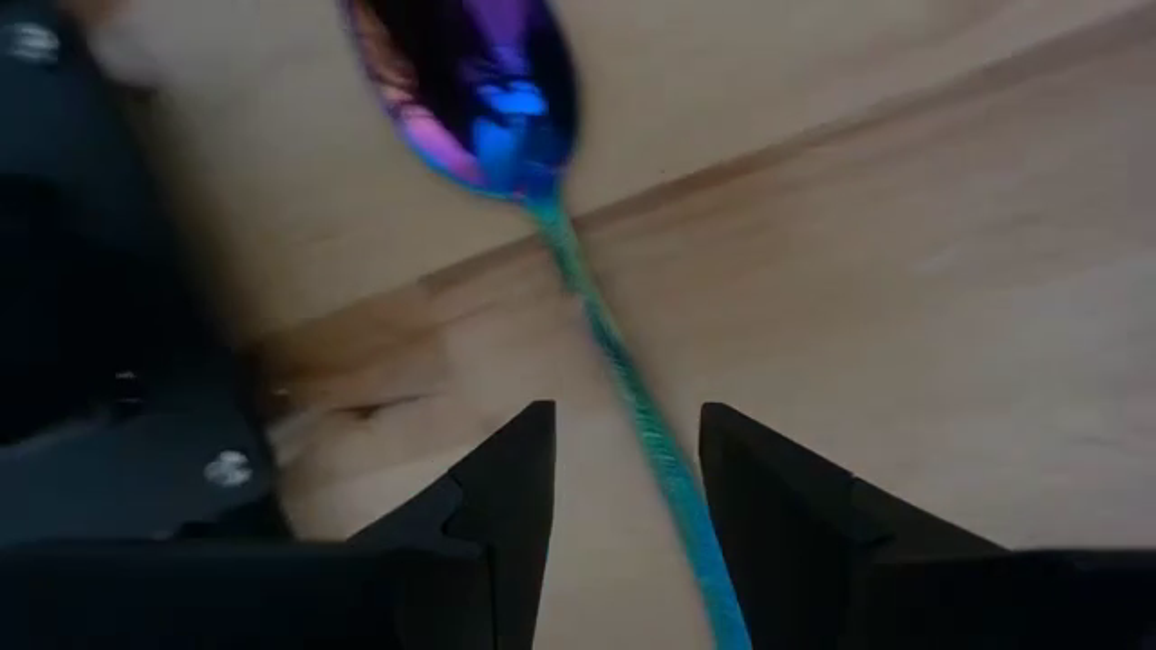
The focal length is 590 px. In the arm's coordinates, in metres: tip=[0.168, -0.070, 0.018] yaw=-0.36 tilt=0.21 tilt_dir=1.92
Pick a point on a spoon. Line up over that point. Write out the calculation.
Spoon: pixel (463, 56)
Where the gripper would land: (643, 380)
Gap right in the picture ≈ -0.040 m
Gap up in the picture ≈ 0.075 m
Picture right, in the arm's axes = (cos(yaw), sin(yaw)) = (cos(-0.36), sin(-0.36)) = (0.936, -0.352)
Picture up, in the arm's axes = (-sin(yaw), cos(yaw)) = (0.352, 0.936)
Move = gap right * picture right + gap up * picture up = -0.040 * (0.936, -0.352) + 0.075 * (0.352, 0.936) = (-0.011, 0.084) m
New position = tip + move = (0.168, -0.070) + (-0.011, 0.084) = (0.157, 0.014) m
Length of the move = sqrt((-0.011)^2 + 0.084^2) = 0.085 m
Lined up before the move (within 0.02 m)? 0.085 >= 0.02, so no
